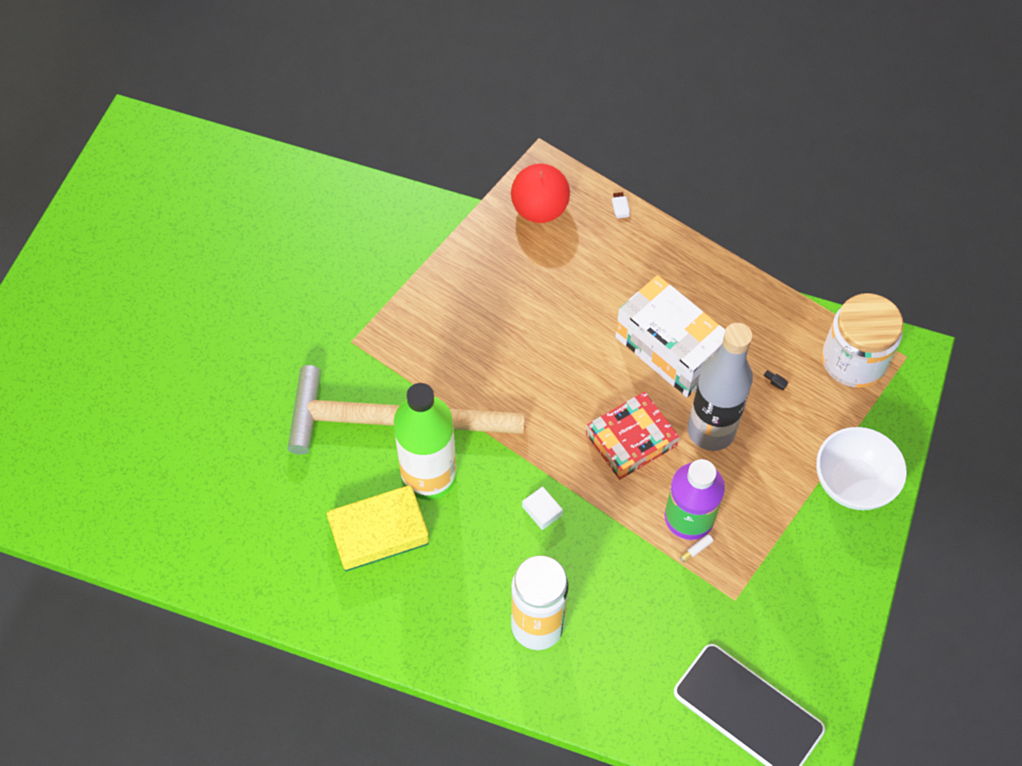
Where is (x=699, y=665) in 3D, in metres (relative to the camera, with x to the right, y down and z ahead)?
(0.213, 0.319, 1.642)

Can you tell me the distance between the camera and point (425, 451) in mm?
1628

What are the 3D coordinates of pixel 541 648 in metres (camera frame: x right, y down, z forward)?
(0.034, 0.301, 1.647)

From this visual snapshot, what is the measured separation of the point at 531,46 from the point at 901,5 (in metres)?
0.77

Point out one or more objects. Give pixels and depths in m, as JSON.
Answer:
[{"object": "sponge", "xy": [378, 528], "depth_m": 1.693}, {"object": "bowl", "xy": [860, 468], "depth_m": 1.762}]

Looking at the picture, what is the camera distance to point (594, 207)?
6.392 ft

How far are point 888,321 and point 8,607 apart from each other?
1476 millimetres

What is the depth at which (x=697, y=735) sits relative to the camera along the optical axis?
161.2cm

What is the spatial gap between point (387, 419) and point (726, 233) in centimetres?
113.8

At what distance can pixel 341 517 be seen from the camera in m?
1.70

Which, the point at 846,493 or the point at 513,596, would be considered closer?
the point at 513,596

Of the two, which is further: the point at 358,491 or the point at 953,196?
the point at 953,196

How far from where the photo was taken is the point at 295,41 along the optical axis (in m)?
2.93

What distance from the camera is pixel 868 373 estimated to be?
1.78m

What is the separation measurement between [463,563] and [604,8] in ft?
5.31

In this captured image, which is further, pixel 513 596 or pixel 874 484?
pixel 874 484

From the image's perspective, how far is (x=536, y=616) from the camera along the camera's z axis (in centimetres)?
155.3

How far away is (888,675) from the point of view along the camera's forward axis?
2.31 meters
